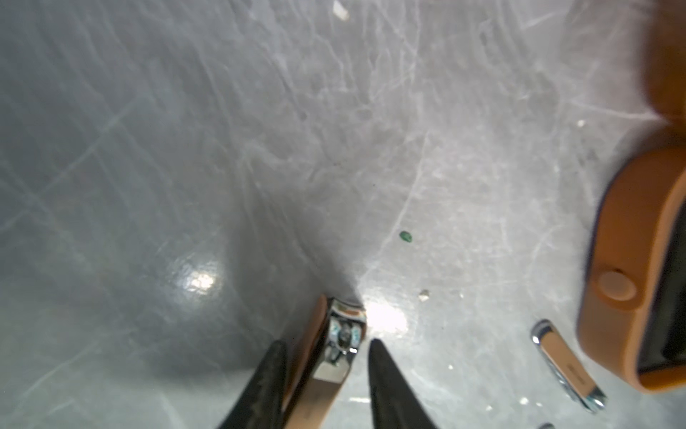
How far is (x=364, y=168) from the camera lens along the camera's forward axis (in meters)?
0.09

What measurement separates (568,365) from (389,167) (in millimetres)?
141

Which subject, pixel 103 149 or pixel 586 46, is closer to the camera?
pixel 103 149

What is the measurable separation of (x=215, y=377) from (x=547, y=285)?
151 millimetres

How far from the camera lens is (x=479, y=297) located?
0.352 ft

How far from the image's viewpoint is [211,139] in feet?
0.25

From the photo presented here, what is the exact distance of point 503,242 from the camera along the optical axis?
10.3 centimetres

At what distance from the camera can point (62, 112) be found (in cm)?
6.8

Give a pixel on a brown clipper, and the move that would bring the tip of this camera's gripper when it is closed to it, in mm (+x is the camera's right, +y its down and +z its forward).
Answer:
[334,356], offset (1, -5, -13)

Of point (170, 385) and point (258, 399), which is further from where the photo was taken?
point (170, 385)

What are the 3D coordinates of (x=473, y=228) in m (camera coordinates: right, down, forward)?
(0.059, 0.005, 0.099)

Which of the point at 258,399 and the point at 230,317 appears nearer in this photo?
the point at 258,399

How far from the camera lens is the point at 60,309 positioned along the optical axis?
78mm

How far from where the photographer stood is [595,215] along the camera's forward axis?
0.11m

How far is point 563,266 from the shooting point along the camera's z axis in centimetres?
11.2

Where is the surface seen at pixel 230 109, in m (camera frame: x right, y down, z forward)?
(-0.032, -0.031, 0.075)

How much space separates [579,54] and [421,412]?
13.0cm
